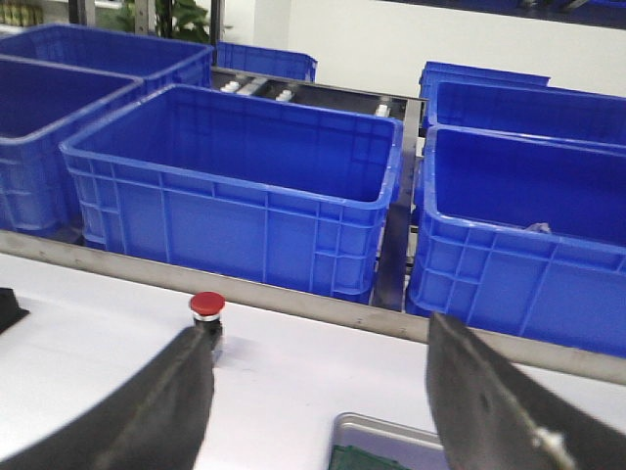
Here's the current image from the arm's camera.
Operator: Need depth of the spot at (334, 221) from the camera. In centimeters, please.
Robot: 56.8 centimeters
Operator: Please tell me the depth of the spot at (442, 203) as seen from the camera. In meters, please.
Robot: 0.841 meters
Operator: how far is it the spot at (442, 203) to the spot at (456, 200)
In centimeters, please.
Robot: 2.3 centimeters
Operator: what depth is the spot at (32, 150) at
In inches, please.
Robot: 25.1 inches
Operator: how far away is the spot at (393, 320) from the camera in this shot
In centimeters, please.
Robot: 61.1 centimeters
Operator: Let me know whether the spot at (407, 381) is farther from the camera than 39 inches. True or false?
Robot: false
